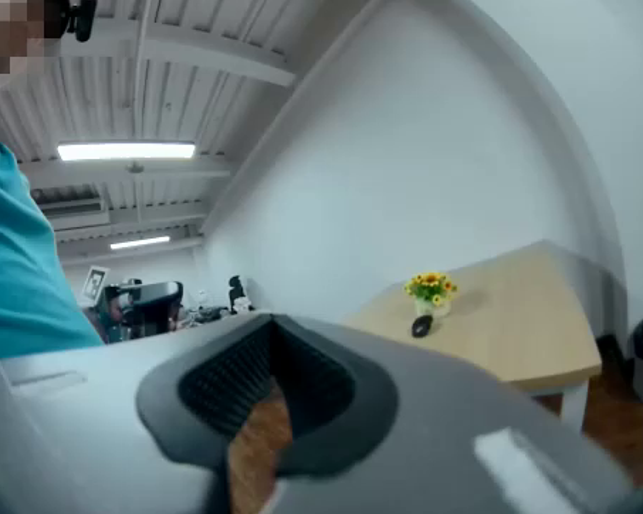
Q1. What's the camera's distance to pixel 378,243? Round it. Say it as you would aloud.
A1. One hundred sixty-three centimetres

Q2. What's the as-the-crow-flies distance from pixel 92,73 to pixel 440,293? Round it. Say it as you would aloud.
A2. Two hundred sixty-one centimetres

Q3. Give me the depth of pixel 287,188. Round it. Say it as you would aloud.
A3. Two hundred sixteen centimetres

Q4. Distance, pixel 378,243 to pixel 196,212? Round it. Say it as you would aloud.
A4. Three hundred sixty-seven centimetres

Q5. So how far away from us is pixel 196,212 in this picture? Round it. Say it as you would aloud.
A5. Three hundred seventy-three centimetres

